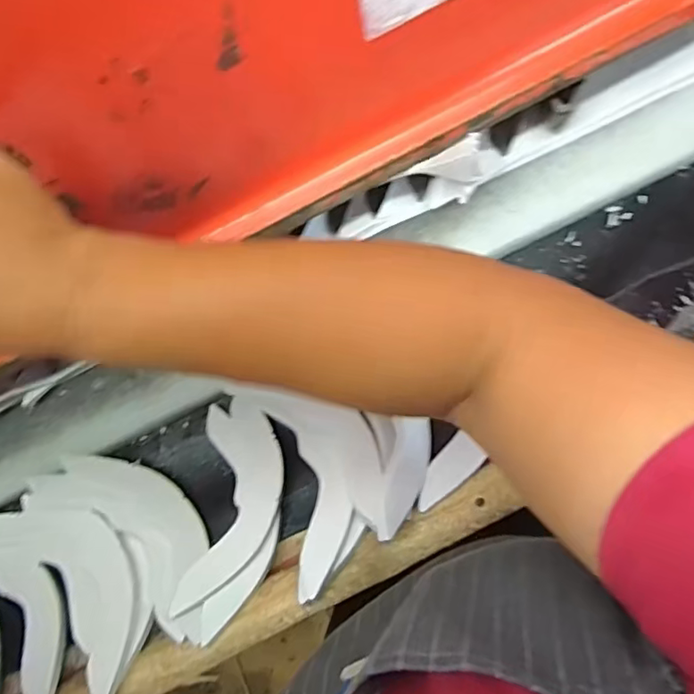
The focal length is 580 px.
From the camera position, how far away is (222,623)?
446 mm

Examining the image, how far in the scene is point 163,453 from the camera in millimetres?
530

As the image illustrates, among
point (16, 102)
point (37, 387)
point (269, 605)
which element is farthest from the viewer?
point (37, 387)

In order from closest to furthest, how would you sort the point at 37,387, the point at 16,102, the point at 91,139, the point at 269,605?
1. the point at 16,102
2. the point at 91,139
3. the point at 269,605
4. the point at 37,387

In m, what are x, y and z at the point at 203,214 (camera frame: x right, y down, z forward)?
(-0.102, -0.095, 0.411)

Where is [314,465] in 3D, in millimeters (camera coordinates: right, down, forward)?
(-26, 95, 463)

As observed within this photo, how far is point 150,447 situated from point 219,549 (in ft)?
0.42

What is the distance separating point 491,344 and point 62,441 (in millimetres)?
427

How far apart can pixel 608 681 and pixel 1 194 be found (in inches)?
11.62

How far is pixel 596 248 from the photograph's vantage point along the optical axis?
20.42 inches

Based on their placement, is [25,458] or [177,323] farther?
[25,458]

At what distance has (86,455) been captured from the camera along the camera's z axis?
20.43 inches

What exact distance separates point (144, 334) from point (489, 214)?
1.140 ft

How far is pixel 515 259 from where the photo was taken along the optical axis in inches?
20.87

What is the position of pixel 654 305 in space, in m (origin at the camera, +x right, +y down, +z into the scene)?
(0.258, -0.035, 0.483)

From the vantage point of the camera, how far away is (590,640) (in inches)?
8.61

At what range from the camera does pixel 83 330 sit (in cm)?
25.0

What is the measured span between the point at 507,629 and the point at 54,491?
43.0 cm

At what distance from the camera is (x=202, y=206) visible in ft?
1.33

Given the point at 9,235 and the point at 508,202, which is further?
the point at 508,202

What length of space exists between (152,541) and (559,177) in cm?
47.2

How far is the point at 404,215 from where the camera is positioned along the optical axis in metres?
0.49

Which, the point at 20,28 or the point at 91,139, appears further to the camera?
the point at 91,139
